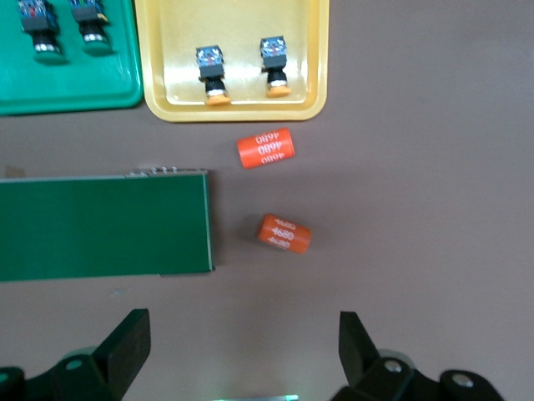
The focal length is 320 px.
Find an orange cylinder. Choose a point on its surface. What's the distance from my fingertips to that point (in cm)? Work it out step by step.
Where the fingertips would meet: pixel (247, 319), depth ≈ 16.4 cm
Orange cylinder: pixel (279, 231), depth ≈ 51.8 cm
Forward = object depth − fingertip depth = 51.8 − 16.4 = 35.4 cm
Right of the fingertips ≈ 2.7 cm
Down from the fingertips ≈ -1.2 cm
Total distance = √(forward² + right² + down²) = √(35.4² + 2.7² + (-1.2)²) = 35.5 cm
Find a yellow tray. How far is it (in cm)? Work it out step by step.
Location: (175, 27)
Edges: (142, 60), (327, 60)
Span in pixels = 327 − 142 = 185 px
Physical span ≈ 26.7 cm
Depth = focal length × physical span / span in pixels = 320 × 26.7 / 185 = 46.2 cm
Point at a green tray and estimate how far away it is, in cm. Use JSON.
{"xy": [89, 83], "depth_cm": 47.9}
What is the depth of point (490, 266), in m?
0.600
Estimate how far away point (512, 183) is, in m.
0.562
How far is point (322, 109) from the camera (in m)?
0.513
